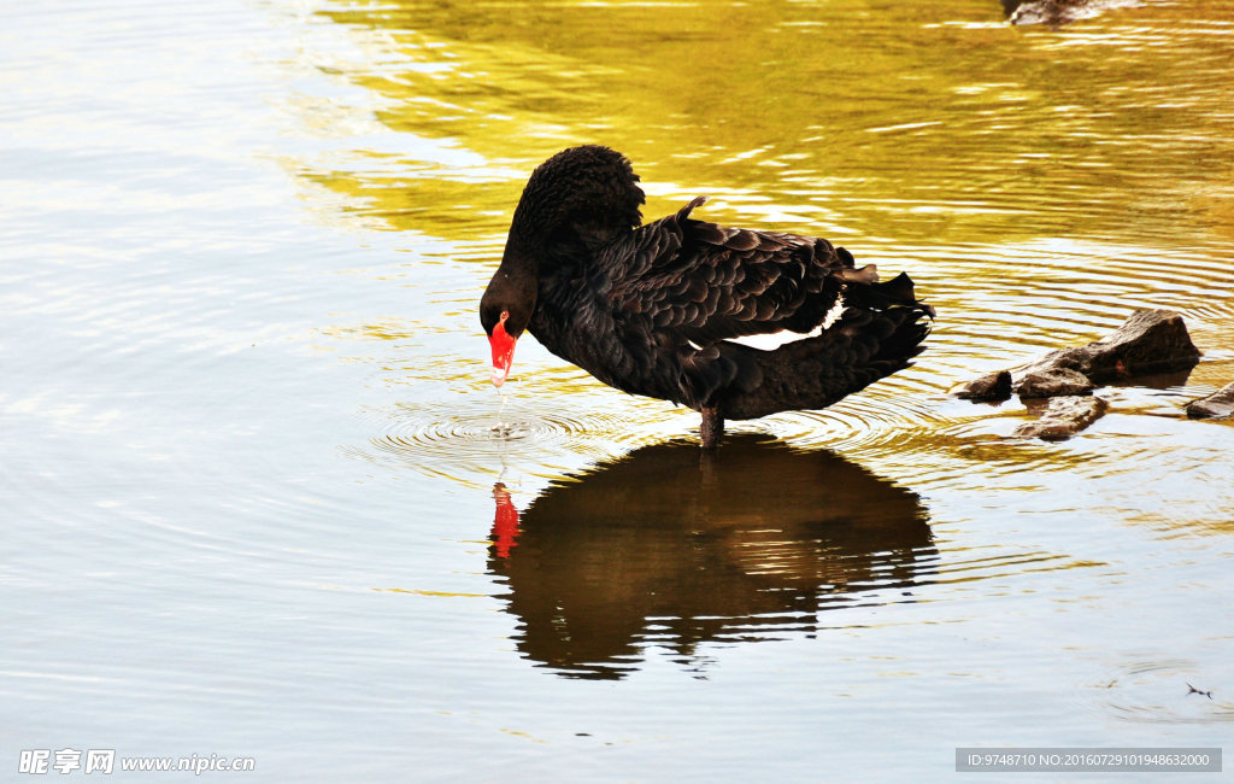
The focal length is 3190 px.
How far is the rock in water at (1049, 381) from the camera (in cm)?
1483.6
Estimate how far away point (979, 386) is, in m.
14.992
